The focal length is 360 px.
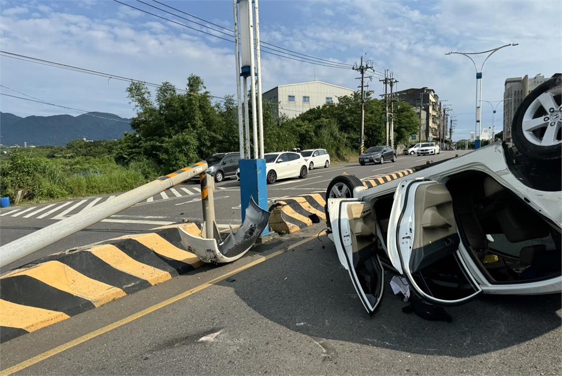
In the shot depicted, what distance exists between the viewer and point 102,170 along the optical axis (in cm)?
2147

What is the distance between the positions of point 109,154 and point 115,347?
39.8 meters

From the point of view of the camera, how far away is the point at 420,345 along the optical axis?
2.81 metres

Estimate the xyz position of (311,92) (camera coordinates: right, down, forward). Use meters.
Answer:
(5.34, -16.78, 63.41)

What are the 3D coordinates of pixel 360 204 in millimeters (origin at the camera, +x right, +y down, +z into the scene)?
(826, 174, 3771)

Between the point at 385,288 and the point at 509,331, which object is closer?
the point at 509,331

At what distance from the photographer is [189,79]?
96.0 feet

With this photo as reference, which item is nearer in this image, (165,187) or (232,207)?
(165,187)

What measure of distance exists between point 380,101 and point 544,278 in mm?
54187

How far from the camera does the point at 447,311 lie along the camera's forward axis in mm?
3338

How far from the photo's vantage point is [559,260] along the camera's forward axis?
3.06m

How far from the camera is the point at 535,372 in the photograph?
2398 mm

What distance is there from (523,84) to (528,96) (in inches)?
61.0

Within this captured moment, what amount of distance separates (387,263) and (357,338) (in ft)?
4.22

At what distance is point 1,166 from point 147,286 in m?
15.7

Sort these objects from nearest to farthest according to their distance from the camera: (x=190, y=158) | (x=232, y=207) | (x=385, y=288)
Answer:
(x=385, y=288) < (x=232, y=207) < (x=190, y=158)

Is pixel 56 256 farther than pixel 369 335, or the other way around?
pixel 56 256

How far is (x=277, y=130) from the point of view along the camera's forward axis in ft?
105

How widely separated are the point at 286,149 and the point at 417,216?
99.1ft

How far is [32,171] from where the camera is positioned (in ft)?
53.8

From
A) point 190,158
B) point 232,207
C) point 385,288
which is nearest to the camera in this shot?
point 385,288

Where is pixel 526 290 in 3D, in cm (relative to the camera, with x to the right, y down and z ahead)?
(190, 79, 281)

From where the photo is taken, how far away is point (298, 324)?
3.24 m
